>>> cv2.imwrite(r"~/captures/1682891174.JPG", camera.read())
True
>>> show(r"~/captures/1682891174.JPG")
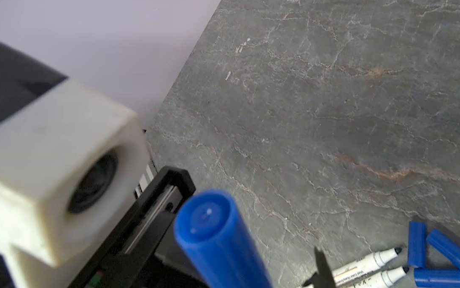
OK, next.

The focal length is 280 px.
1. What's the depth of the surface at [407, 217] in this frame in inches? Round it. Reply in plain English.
The estimated depth of the surface at [407, 217] from the camera is 10 inches.
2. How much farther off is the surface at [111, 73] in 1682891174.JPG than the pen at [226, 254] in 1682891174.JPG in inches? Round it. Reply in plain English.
How much farther the surface at [111, 73] in 1682891174.JPG is than the pen at [226, 254] in 1682891174.JPG from the camera: 23 inches.
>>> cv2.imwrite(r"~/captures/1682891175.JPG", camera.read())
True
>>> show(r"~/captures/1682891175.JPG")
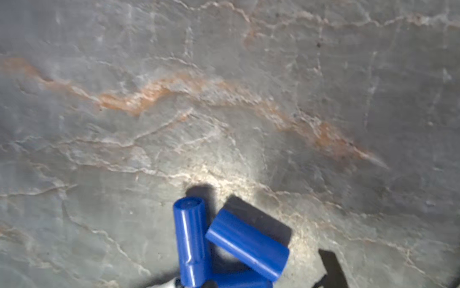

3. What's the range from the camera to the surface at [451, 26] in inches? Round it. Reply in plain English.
The camera is separated from the surface at [451, 26] by 3 inches.
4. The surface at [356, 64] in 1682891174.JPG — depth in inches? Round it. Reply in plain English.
The distance from the camera to the surface at [356, 64] in 1682891174.JPG is 13 inches.
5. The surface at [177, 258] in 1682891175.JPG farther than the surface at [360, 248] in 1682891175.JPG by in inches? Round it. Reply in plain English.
Subtracting the depth of the surface at [360, 248] in 1682891175.JPG from that of the surface at [177, 258] in 1682891175.JPG gives 1 inch.
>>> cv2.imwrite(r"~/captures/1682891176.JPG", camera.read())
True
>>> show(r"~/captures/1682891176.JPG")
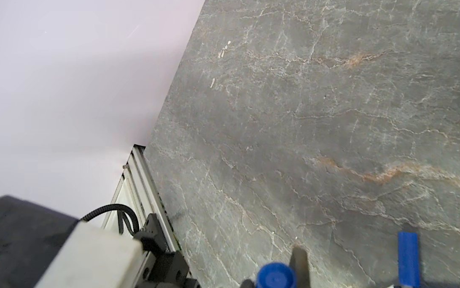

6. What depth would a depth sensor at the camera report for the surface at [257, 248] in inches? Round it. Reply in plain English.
In camera coordinates, the surface at [257, 248] has a depth of 13 inches.
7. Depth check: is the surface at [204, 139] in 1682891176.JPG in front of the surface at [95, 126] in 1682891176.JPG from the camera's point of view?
Yes
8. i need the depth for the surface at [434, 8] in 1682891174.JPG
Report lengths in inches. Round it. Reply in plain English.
From the lens, the surface at [434, 8] in 1682891174.JPG is about 11 inches away.
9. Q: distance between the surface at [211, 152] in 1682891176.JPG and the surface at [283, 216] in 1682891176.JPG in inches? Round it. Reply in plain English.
The direct distance between the surface at [211, 152] in 1682891176.JPG and the surface at [283, 216] in 1682891176.JPG works out to 7 inches.
